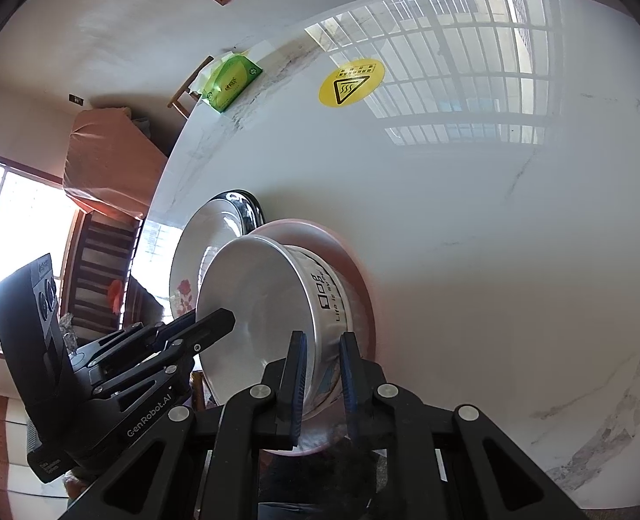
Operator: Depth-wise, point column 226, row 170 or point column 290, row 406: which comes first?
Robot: Point column 290, row 406.
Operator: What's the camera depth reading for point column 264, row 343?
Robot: 181 millimetres.
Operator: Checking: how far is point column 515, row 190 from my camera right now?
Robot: 160 millimetres.
